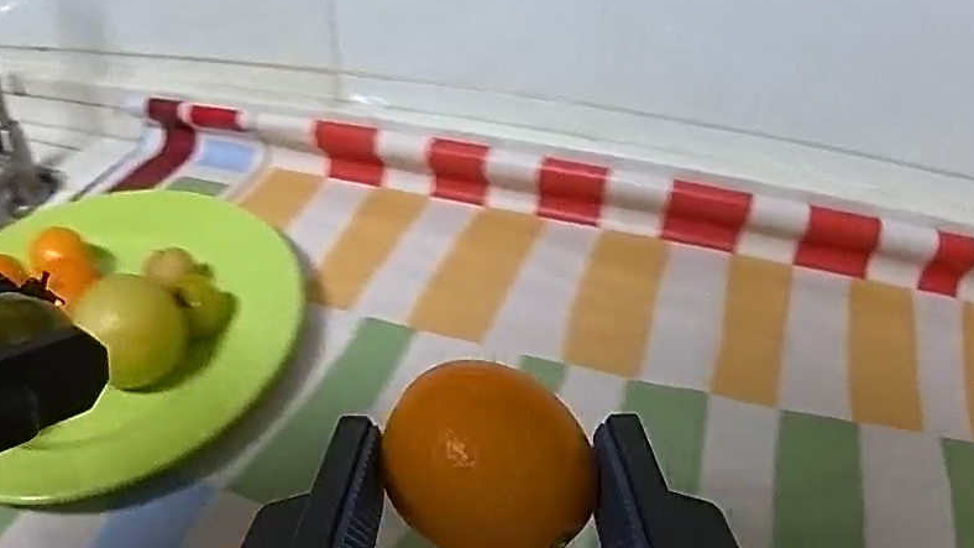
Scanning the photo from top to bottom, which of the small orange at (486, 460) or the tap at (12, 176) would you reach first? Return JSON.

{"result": "the tap"}

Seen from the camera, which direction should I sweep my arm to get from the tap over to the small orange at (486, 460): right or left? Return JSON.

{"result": "right"}

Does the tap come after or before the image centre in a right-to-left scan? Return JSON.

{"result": "after"}

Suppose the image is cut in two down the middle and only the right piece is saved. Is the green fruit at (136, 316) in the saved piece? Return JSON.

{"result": "no"}

